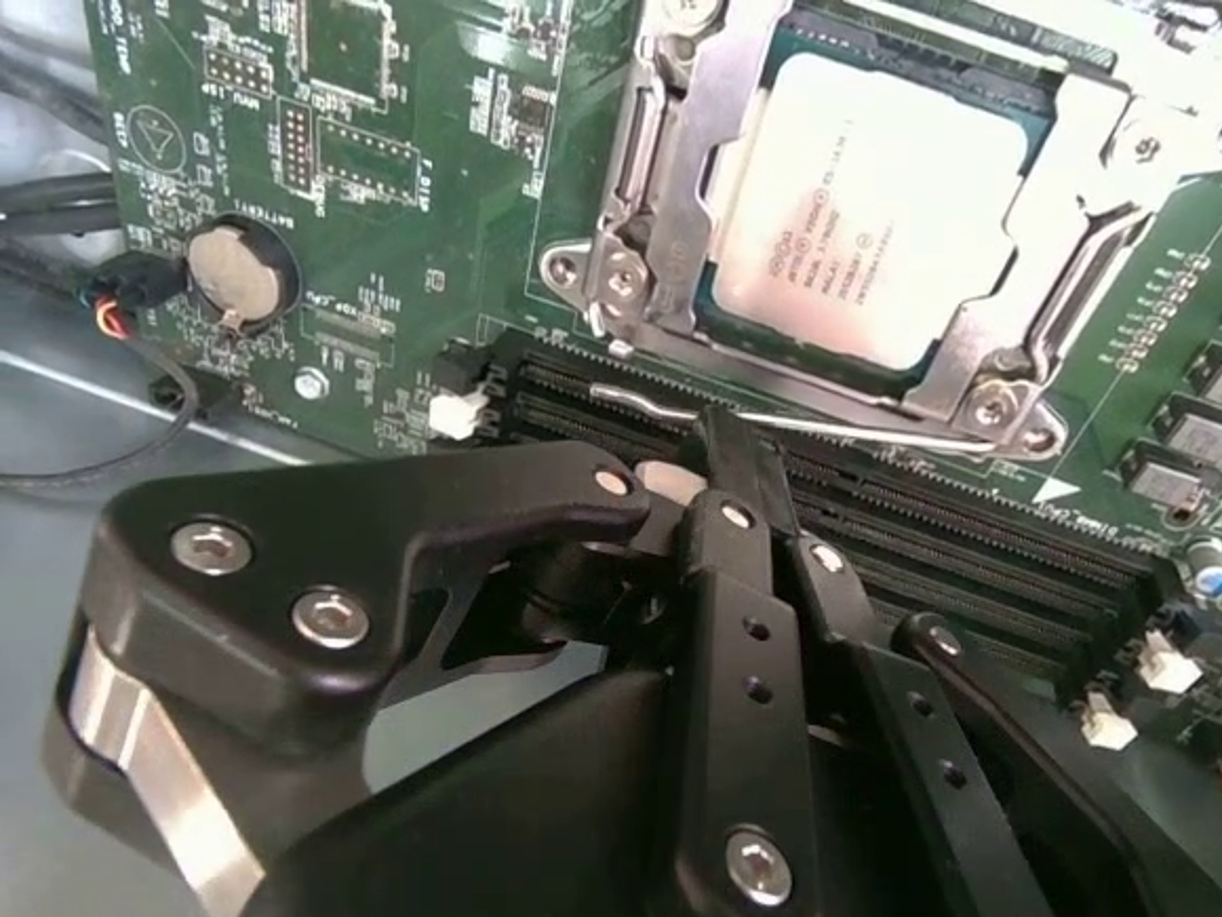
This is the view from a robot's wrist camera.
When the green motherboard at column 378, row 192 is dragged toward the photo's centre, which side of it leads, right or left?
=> right
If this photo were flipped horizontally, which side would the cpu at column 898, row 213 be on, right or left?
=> left
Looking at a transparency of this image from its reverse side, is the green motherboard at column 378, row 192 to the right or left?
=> right
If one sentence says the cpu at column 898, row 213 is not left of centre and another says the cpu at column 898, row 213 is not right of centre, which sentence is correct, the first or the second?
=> the first
